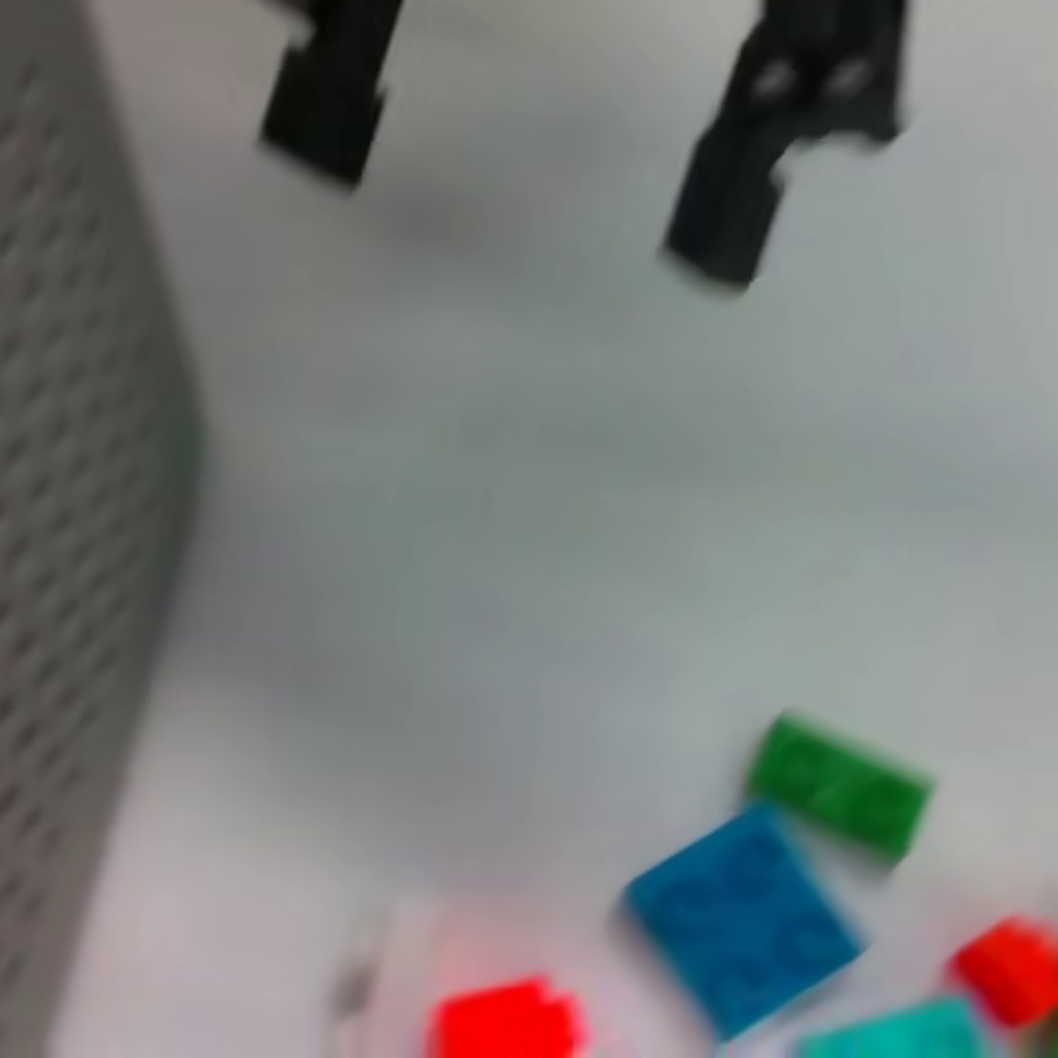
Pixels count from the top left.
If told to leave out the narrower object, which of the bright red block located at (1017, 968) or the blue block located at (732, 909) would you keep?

the blue block

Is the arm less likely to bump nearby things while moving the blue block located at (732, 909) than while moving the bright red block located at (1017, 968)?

no

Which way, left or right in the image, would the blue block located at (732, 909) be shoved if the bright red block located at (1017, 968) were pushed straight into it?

left

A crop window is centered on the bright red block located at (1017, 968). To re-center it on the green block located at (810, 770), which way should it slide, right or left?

left

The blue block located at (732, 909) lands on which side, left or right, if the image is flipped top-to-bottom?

right

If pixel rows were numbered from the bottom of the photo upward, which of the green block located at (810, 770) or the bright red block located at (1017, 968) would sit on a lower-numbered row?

the bright red block

